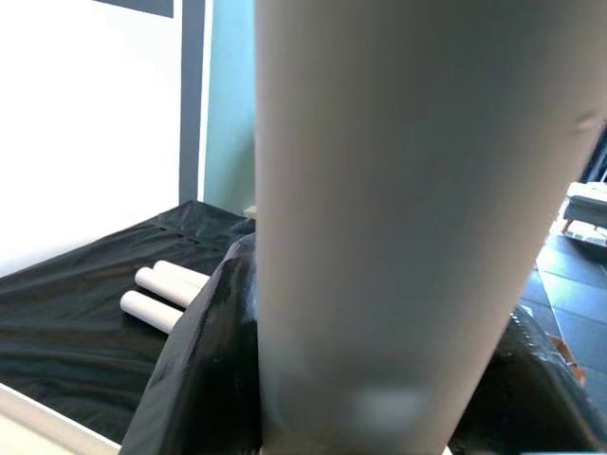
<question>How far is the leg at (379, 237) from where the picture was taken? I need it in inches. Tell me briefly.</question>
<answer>The camera is separated from the leg at (379, 237) by 2.0 inches.</answer>
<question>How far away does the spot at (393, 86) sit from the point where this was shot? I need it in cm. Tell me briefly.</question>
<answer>The spot at (393, 86) lies at roughly 4.1 centimeters from the camera.</answer>
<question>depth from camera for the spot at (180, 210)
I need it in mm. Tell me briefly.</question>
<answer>The range from the camera to the spot at (180, 210) is 839 millimeters.</answer>
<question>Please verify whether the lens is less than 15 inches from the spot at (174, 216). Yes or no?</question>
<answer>no</answer>
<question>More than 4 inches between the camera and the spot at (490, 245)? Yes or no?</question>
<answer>no</answer>
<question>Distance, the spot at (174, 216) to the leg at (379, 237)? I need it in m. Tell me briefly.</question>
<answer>Measured point to point, the spot at (174, 216) and the leg at (379, 237) are 0.817 meters apart.</answer>
